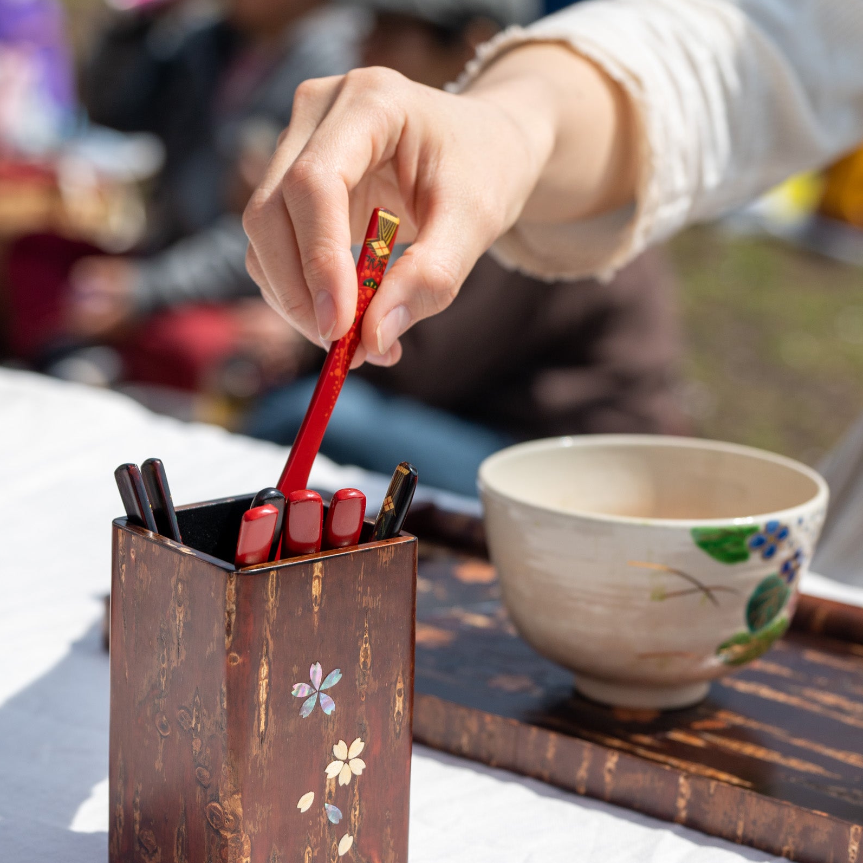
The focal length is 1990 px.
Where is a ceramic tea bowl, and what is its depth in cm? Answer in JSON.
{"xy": [650, 556], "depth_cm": 59.4}
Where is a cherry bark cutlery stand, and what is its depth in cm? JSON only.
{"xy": [258, 726], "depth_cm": 51.1}
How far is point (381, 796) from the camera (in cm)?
53.8
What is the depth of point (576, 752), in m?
0.60
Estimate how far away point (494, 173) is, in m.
0.61
